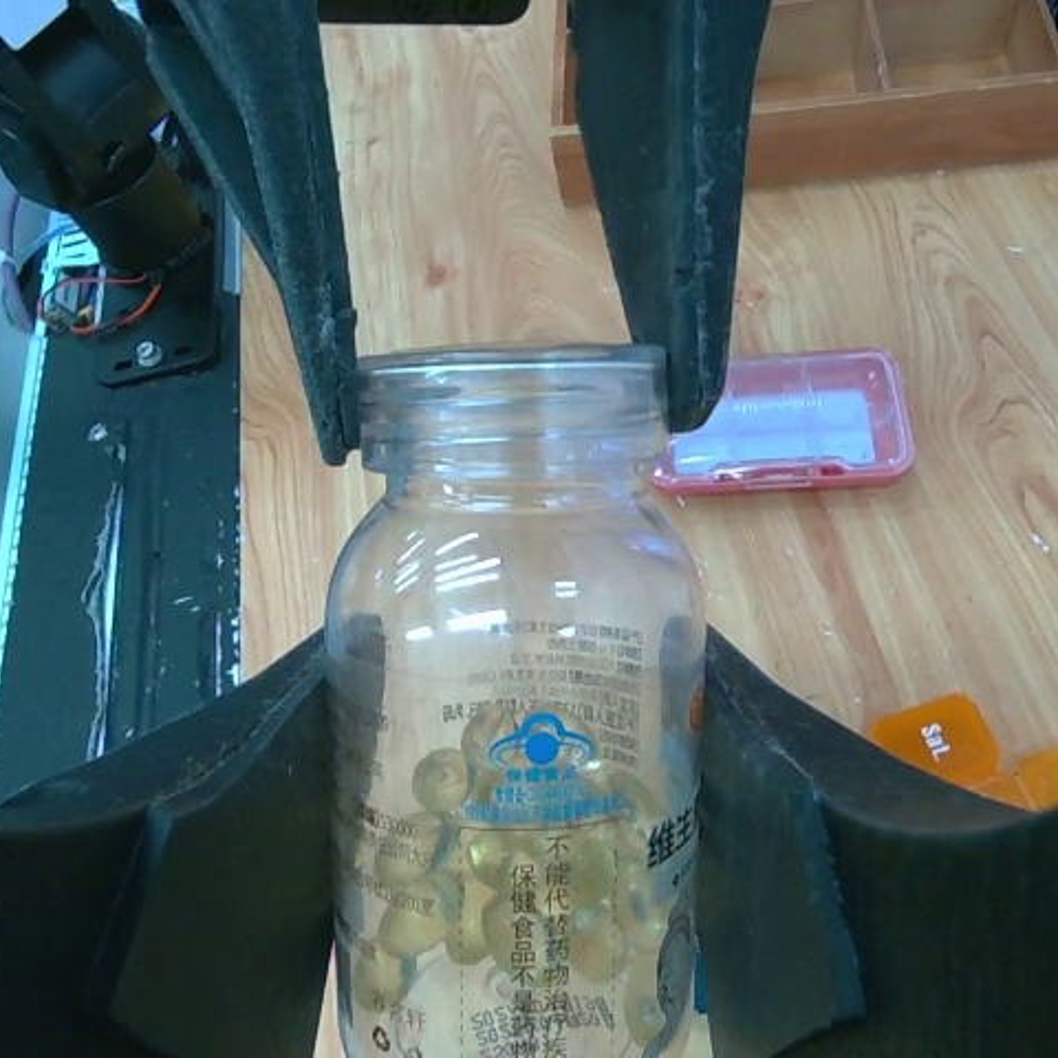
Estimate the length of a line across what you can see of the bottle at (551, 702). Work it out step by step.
Actual size ≈ 4.5 cm
Edges: (331, 702), (699, 702)
Apparent size = 699 - 331 = 368 px
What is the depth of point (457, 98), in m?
0.551
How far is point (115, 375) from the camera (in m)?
0.471
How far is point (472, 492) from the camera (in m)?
0.097
